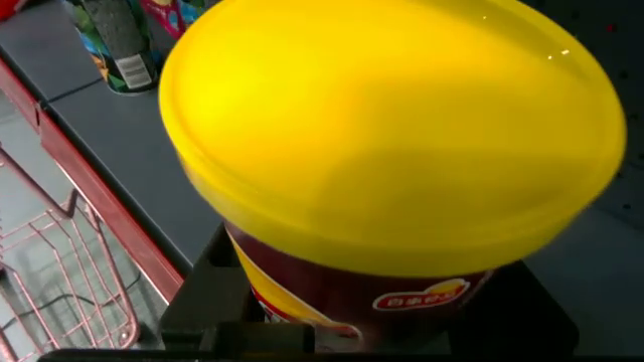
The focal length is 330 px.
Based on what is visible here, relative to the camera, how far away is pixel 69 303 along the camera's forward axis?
1.04 metres

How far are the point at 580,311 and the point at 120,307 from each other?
1.16 m

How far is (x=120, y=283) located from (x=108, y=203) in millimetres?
958

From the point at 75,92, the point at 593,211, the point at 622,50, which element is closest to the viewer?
the point at 622,50

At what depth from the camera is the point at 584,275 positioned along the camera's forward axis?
0.26 m

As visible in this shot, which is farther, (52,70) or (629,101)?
(52,70)

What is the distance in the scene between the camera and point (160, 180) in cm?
29.0

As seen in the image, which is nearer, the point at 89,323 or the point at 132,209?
the point at 132,209

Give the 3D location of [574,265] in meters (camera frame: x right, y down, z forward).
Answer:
(0.201, 0.068, 0.265)

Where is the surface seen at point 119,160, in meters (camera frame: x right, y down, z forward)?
(-0.186, -0.019, 0.301)

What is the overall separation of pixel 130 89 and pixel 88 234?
107.8 cm

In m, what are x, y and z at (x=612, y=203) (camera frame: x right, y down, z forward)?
(0.254, 0.020, 0.291)

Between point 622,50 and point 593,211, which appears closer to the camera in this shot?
point 622,50

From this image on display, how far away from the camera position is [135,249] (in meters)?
0.28

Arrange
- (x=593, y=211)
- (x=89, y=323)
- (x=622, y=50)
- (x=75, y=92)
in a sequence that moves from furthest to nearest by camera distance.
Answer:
(x=89, y=323) > (x=75, y=92) > (x=593, y=211) > (x=622, y=50)

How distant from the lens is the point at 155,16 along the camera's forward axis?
449 mm

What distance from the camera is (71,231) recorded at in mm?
1188

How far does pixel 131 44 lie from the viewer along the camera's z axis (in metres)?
0.32

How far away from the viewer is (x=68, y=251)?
114.3 centimetres

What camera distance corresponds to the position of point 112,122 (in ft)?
1.09

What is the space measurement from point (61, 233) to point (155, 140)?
1.18 meters

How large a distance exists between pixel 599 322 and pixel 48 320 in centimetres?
134.0

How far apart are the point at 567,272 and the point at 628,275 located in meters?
0.05
